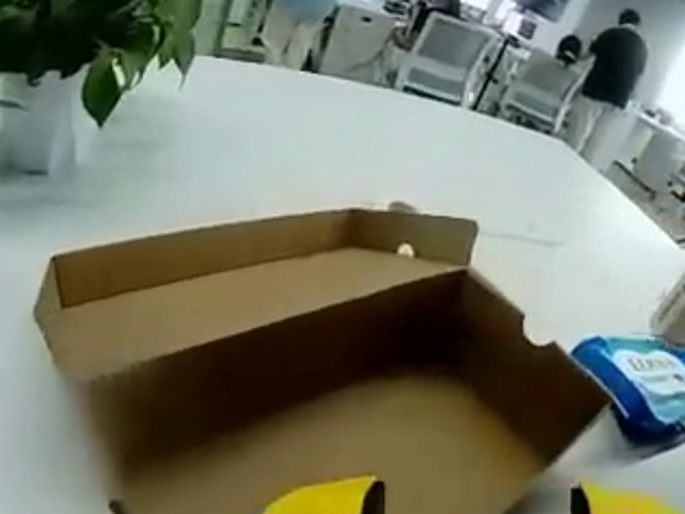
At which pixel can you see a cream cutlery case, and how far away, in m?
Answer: not found
When you look at this picture and think about how far things are from the camera, which would you say is nearer, the point at (578, 89) or the blue packet?
Answer: the blue packet
